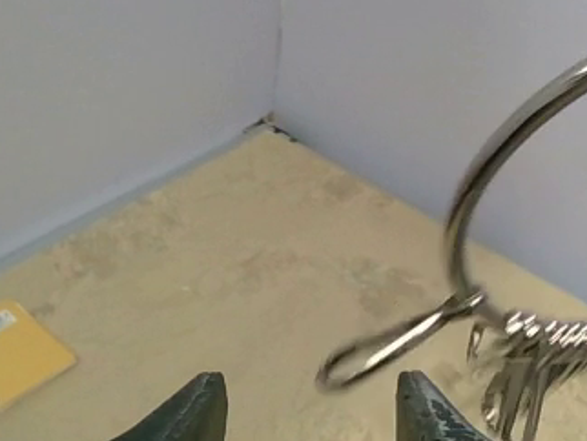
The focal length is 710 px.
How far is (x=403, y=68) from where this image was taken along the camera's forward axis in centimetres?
84.9

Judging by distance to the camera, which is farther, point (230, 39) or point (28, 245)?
point (230, 39)

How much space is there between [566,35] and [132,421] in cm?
55.1

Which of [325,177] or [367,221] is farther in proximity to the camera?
[325,177]

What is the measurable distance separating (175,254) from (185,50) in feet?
0.791

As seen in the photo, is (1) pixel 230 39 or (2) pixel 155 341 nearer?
(2) pixel 155 341

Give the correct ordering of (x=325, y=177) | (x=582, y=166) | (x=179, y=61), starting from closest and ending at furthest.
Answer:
(x=582, y=166)
(x=179, y=61)
(x=325, y=177)

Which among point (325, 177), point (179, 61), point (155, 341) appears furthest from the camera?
point (325, 177)

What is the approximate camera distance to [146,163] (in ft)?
2.865

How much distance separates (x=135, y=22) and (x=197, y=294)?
29.1 centimetres

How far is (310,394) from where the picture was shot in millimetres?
639

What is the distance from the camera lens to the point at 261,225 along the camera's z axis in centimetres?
82.0

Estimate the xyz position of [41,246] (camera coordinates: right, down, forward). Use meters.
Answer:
(-0.265, 0.029, 0.768)

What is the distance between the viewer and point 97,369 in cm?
64.1

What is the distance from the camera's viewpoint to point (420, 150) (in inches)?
34.74

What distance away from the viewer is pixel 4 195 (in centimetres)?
73.5

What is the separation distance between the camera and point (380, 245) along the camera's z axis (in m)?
0.809

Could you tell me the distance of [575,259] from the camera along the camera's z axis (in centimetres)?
79.5

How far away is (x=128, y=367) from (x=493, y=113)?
47.5cm

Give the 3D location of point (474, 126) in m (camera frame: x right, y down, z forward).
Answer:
(0.210, -0.108, 0.815)

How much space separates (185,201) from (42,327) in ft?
0.783

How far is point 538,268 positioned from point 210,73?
46.4cm

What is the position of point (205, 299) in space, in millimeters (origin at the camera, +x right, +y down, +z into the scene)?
(-88, 80, 720)
